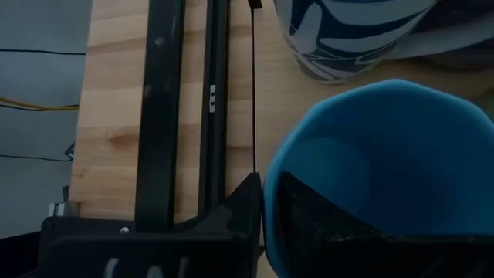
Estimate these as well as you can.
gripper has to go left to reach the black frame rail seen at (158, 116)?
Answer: Yes
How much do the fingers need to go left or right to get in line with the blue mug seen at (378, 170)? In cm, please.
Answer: 6.4 cm right
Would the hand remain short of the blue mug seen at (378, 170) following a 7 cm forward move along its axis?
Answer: No
